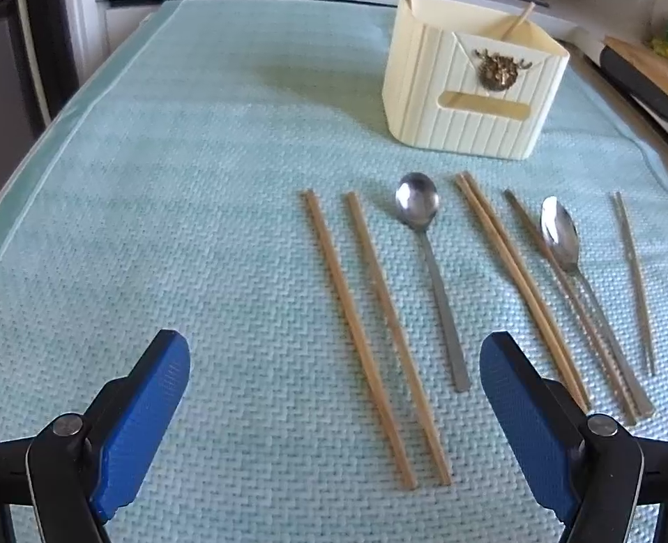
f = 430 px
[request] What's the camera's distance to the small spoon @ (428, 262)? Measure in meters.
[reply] 0.306 meters.
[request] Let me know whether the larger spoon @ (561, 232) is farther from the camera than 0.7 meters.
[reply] No.
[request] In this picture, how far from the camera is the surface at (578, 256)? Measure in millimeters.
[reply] 333 millimeters.
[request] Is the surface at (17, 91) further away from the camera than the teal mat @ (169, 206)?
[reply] Yes.
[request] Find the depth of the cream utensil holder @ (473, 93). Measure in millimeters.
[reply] 353 millimeters.
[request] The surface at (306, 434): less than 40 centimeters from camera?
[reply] Yes.
